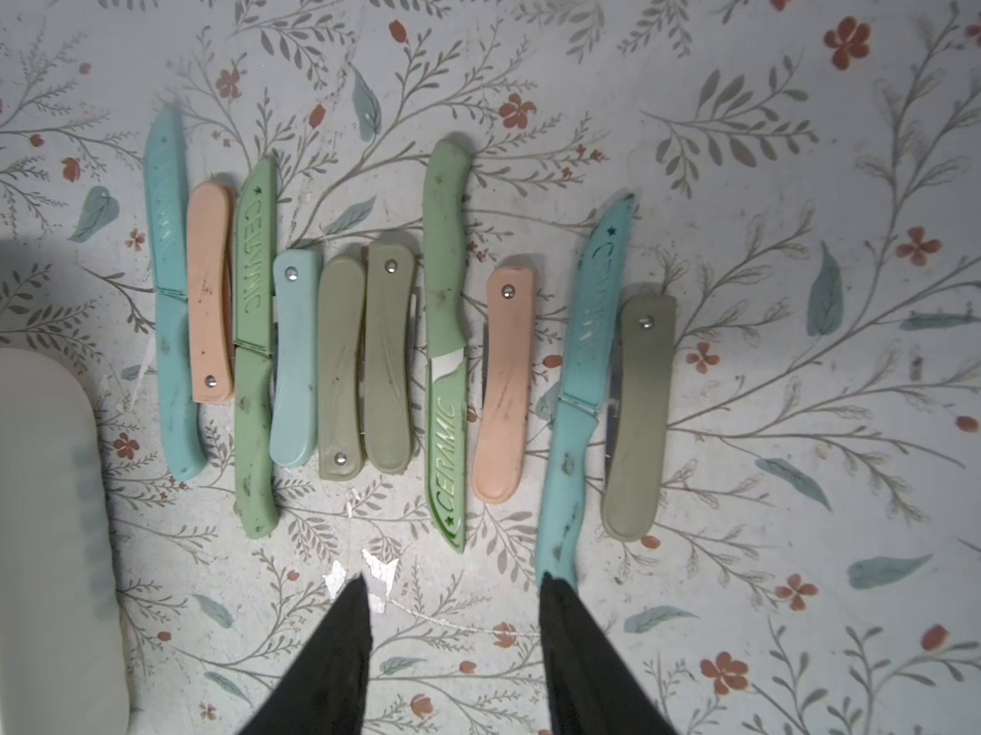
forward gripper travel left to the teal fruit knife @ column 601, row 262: 4.6 inches
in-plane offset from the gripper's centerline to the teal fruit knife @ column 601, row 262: right 2.3 inches, then up 1.8 inches
